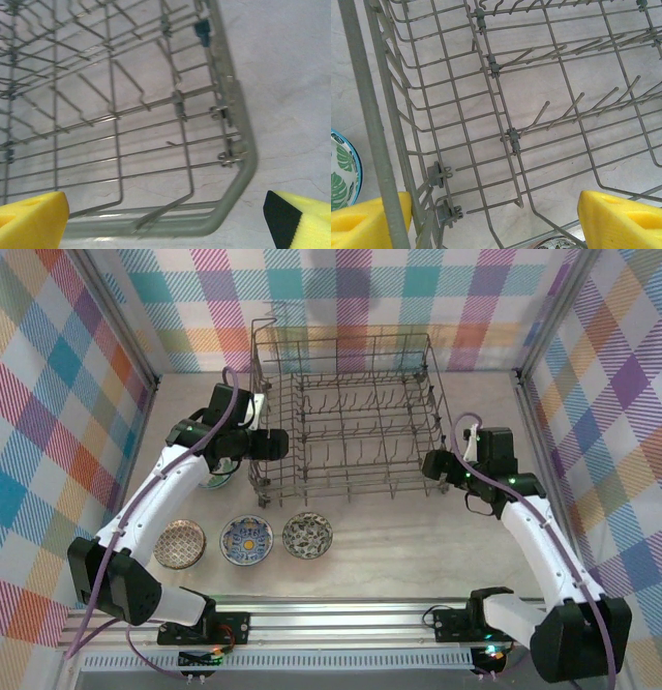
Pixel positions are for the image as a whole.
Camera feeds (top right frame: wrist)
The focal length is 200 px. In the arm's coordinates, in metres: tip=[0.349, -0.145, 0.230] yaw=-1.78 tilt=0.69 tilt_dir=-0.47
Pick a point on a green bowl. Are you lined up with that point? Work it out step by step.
Green bowl: at (341, 176)
Spot straight below the gripper: (463, 180)
Error right in the picture ≈ -0.149 m
Error up in the picture ≈ 0.006 m
Picture right, in the arm's axes = (cos(yaw), sin(yaw)) = (cos(-1.78), sin(-1.78)) = (-0.208, -0.978)
Picture up, in the arm's axes = (-sin(yaw), cos(yaw)) = (0.978, -0.208)
Move = error right · picture right + error up · picture up = -0.149 · (-0.208, -0.978) + 0.006 · (0.978, -0.208) = (0.037, 0.144) m
Goal = tip + move = (0.349, -0.145) + (0.037, 0.144) = (0.386, -0.001) m
Distance to move = √(0.037² + 0.144²) = 0.149 m
Lined up (within 0.02 m)? 0.149 ≥ 0.02, so no
